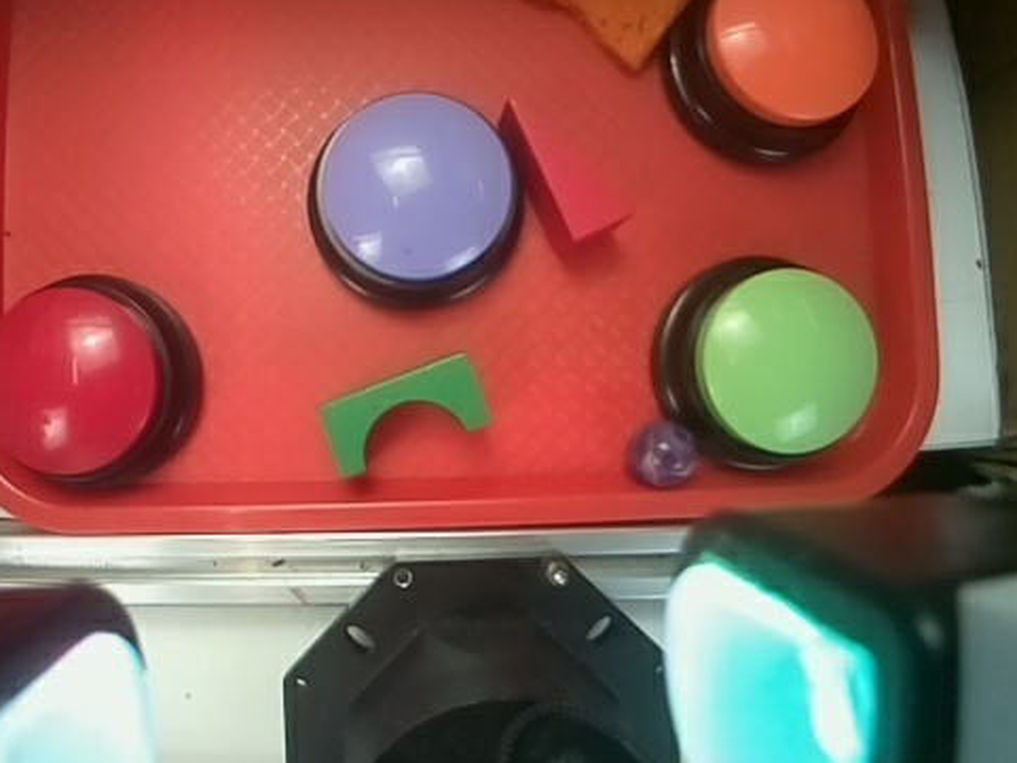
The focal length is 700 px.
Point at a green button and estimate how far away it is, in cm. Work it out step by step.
Location: (785, 349)
Edges: (786, 269), (786, 453)
Size in the image = 453 − 269 = 184 px
Physical size ≈ 7.0 cm
Distance = focal length × physical size ÷ size in the image = 700 × 7.0 ÷ 184 = 26.6 cm
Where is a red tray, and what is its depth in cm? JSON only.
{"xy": [176, 22], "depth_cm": 29.3}
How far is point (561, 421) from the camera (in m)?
0.290
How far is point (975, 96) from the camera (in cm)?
32.5
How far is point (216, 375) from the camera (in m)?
0.285
